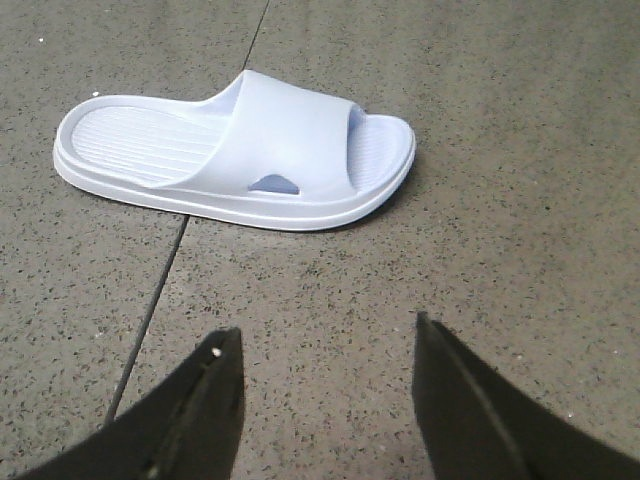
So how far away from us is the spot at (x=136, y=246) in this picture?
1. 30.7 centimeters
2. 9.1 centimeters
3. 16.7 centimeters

1.

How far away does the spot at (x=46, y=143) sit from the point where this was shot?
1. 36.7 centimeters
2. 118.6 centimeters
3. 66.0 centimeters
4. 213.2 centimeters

1.

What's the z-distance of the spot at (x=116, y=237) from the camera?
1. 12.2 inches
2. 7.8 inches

1.

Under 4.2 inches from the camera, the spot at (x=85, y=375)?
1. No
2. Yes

1.

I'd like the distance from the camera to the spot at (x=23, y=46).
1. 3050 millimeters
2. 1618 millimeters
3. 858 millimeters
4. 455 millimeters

4.

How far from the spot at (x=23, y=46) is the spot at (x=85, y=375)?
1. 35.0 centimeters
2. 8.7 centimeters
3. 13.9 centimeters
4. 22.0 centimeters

1.

